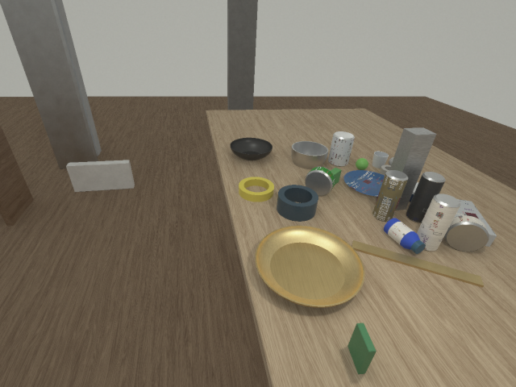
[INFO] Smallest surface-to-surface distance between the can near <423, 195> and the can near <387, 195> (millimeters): 42
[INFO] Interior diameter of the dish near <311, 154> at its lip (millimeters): 123
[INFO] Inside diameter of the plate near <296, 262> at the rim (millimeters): 219
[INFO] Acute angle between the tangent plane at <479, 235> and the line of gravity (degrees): 0
